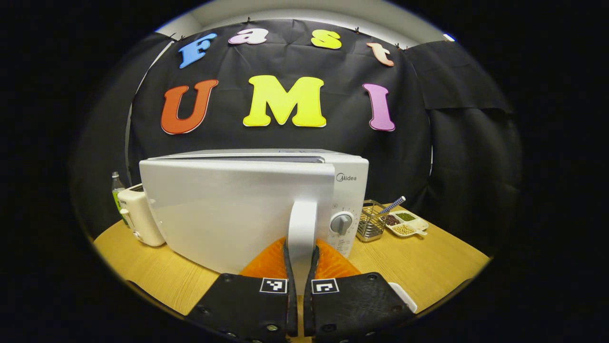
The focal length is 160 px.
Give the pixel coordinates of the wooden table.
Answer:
[427, 267]

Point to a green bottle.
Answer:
[116,187]

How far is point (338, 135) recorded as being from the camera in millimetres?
586

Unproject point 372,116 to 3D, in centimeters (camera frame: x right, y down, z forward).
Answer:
(32.1, -29.5, 59.1)

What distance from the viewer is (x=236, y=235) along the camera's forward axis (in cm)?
13.6

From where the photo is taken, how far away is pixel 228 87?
0.493m

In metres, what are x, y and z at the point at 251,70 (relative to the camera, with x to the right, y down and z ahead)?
(-0.222, -0.518, 0.502)

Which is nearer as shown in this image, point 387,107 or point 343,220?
point 343,220

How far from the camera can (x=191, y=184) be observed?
12.5 cm

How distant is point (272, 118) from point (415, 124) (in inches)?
28.84

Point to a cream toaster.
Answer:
(140, 216)

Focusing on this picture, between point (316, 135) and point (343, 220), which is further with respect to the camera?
point (316, 135)

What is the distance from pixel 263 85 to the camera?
0.522 metres

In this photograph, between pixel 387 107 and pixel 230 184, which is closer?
pixel 230 184

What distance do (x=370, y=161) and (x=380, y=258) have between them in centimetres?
46.2

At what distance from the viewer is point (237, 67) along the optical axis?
484 millimetres

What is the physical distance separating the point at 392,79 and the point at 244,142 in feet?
2.844

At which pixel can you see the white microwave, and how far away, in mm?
(350, 178), 208 mm

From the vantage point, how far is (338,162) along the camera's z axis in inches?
7.74

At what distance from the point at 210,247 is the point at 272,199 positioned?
12.4 centimetres

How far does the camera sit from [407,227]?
1.160 ft

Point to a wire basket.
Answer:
(371, 221)
